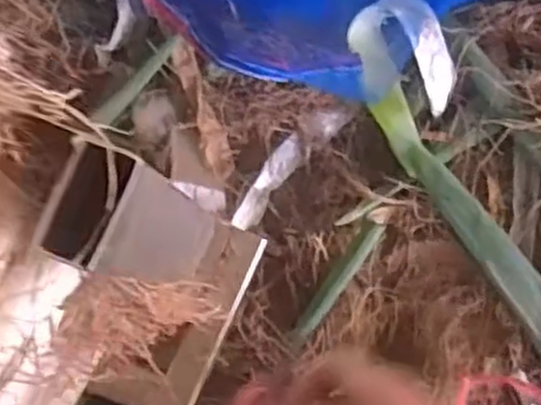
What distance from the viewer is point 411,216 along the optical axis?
567 mm

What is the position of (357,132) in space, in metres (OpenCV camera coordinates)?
(0.070, -0.055, 0.584)

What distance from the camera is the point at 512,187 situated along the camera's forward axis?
1.862 ft

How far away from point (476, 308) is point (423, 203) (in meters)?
0.093

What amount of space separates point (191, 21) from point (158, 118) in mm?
83

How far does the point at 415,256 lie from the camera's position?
0.571m

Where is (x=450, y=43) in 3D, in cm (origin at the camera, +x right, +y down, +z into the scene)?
(14.0, -12.4, 56.2)

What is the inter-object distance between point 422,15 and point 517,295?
221mm

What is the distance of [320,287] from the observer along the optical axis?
56.4 centimetres

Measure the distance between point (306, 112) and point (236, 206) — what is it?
0.090m

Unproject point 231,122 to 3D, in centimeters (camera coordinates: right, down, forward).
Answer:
(-2.6, -6.1, 58.6)

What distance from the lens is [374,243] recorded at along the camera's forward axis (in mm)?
559

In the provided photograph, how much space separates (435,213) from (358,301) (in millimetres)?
91

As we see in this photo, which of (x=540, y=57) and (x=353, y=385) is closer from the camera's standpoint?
(x=353, y=385)

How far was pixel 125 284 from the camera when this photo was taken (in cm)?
33.6

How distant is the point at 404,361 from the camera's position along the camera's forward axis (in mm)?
564

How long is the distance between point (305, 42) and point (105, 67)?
151 millimetres

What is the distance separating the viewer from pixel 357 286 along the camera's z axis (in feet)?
1.866

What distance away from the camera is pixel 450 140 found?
573 mm

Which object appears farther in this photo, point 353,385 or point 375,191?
point 375,191
